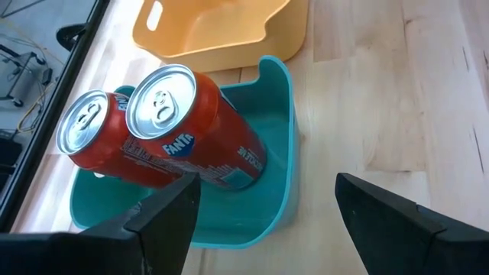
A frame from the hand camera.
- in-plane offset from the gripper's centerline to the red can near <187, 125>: Left: 4.5 cm / up: 1.4 cm
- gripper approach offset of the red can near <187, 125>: 4.3 cm
